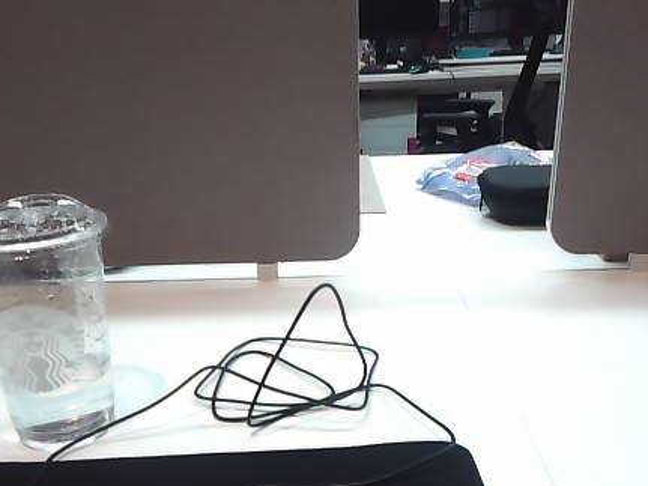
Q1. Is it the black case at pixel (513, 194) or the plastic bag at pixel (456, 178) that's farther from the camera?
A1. the plastic bag

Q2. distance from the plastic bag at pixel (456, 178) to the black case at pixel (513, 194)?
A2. about 18.9 cm

